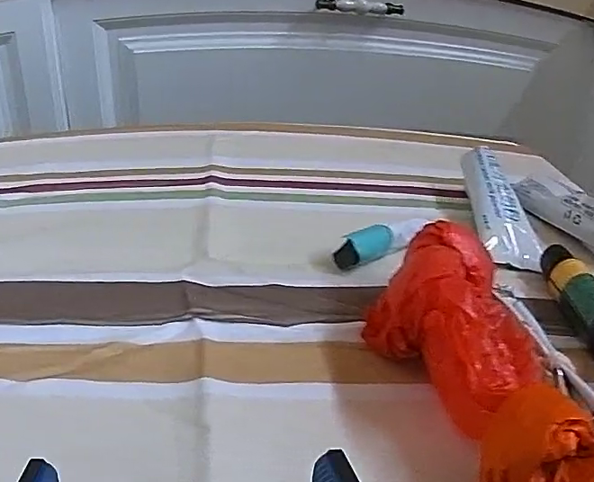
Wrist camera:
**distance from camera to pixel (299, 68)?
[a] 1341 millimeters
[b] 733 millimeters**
b

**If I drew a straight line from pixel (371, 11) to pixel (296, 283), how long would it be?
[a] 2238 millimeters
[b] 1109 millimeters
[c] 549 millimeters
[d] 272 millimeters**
c

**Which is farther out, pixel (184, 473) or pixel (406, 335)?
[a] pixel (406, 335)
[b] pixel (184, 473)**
a

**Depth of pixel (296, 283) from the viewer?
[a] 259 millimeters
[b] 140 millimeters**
a

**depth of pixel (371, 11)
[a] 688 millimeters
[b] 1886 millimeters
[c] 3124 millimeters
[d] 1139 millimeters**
a

